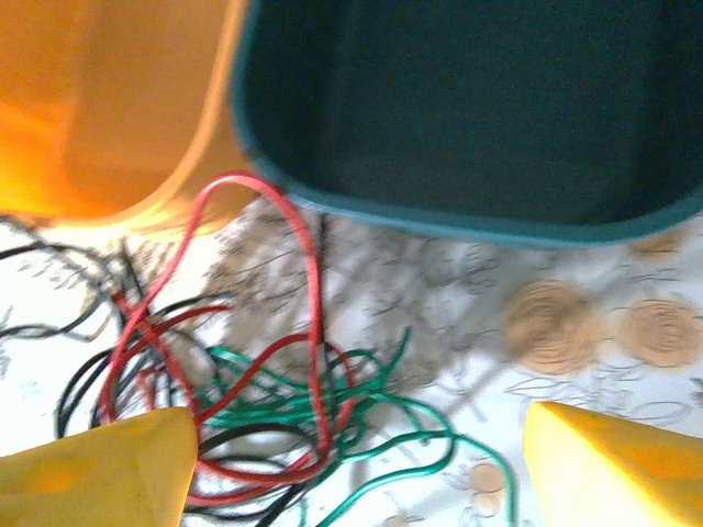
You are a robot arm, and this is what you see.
If you stood in front of the camera facing into its lens, which hand would be on the side of the teal bin at x=531, y=123: left or right?
Left
Suppose the photo fades out column by column, beginning on the right. Is the orange bin at x=115, y=131 gone before the middle of the picture?
No
